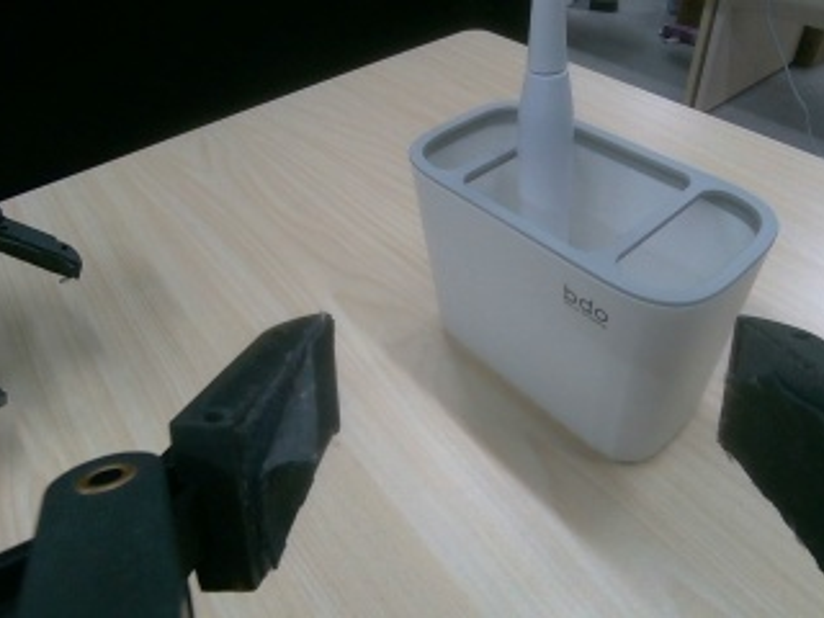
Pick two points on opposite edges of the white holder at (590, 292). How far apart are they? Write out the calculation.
True size: about 12.9 cm
Edges: (485, 361), (657, 156)
Size in pixels = sqrt((657 - 485)^2 + (361 - 156)^2) = 268 px
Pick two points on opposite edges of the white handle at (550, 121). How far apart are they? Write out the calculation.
True size: about 2.1 cm
Edges: (518, 121), (572, 121)
Size in pixels = 572 - 518 = 54 px
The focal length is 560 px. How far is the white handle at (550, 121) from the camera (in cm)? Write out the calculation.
Depth = focal length * true size / size in pixels = 560 * 2.1 / 54 = 21.8 cm
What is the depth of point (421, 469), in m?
0.267
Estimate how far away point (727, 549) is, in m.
0.235
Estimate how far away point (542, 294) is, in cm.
21.8
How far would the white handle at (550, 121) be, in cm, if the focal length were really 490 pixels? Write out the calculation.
Depth = focal length * true size / size in pixels = 490 * 2.1 / 54 = 19.1 cm
